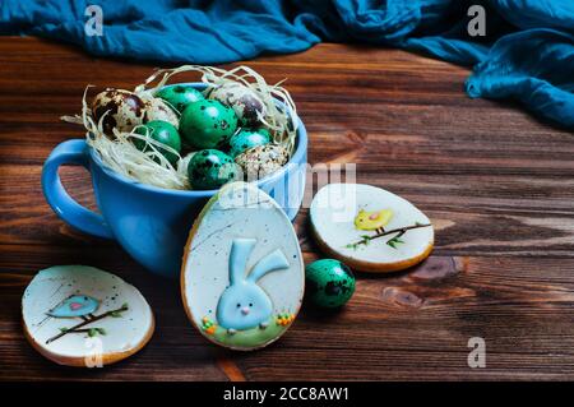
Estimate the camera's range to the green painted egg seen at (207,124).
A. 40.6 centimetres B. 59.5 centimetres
B
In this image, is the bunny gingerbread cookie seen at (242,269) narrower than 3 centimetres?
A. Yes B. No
B
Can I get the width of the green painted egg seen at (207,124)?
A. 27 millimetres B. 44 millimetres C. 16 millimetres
A
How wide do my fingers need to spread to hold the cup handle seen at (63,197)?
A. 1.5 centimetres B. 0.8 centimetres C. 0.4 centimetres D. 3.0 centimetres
D
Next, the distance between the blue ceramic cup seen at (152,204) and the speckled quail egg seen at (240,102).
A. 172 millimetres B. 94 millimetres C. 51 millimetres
B
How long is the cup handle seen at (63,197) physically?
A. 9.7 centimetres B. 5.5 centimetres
B
